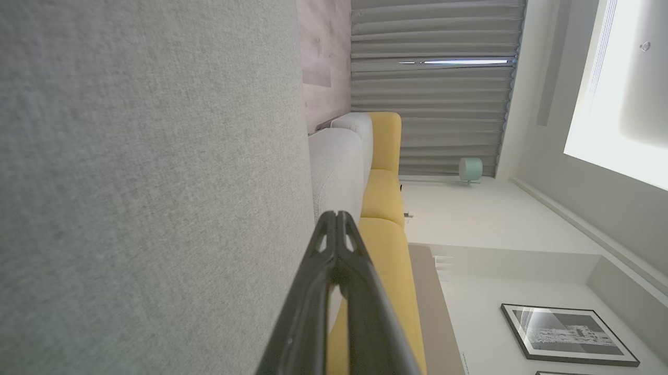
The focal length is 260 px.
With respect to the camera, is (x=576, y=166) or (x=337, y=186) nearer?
(x=337, y=186)

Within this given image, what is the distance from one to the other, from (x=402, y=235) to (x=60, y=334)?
1.63m

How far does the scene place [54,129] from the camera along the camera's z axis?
0.08 m

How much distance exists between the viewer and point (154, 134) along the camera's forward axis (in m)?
0.12

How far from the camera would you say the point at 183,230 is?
0.14 metres

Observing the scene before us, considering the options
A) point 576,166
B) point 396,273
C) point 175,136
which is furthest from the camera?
point 576,166

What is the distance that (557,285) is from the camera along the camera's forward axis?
1885 millimetres

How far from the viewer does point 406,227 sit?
7.369 ft

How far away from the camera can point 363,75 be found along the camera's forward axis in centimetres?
335.6

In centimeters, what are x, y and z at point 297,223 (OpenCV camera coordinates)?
(-4.6, 3.3, 32.5)

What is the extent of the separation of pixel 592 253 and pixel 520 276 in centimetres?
51.7

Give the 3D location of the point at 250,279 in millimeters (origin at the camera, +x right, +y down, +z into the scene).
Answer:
(-70, 68, 211)

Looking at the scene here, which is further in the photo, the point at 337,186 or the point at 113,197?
the point at 337,186

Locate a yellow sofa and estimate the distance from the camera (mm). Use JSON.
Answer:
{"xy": [386, 208], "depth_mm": 1884}

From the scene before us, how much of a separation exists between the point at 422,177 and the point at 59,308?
3.79 metres

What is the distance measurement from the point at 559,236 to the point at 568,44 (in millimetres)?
2054

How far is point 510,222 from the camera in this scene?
2.29m

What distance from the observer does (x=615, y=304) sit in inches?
64.40

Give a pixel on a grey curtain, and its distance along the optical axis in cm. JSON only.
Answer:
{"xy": [432, 104], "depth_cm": 333.2}
